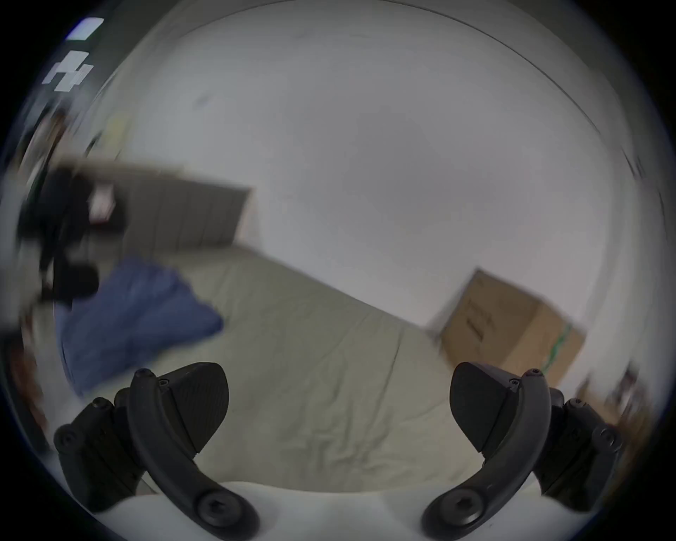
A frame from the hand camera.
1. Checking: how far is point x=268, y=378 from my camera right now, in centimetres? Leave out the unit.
44.6
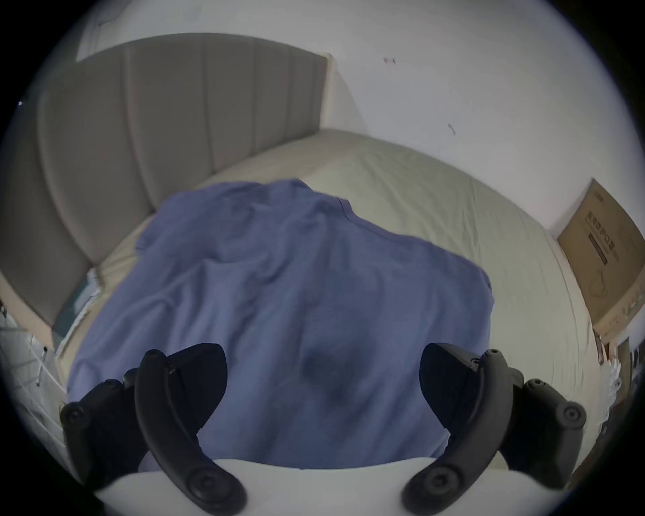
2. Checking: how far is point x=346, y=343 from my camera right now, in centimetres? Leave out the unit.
16.2
